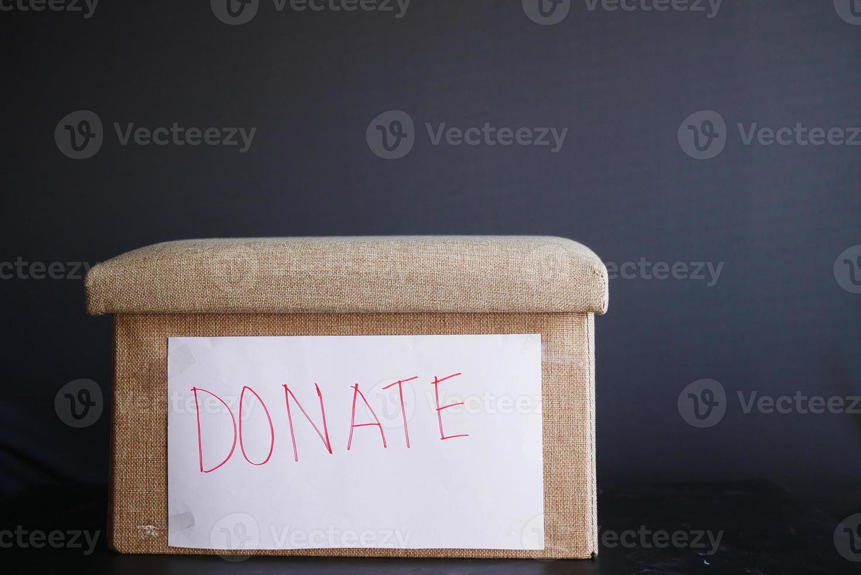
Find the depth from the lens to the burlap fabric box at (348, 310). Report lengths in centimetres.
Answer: Approx. 80.9 centimetres
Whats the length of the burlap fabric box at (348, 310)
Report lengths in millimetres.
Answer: Approx. 376 millimetres
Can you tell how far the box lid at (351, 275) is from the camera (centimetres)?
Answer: Approx. 80.2 centimetres
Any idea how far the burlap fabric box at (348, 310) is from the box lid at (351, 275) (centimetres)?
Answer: Approx. 2.8 centimetres
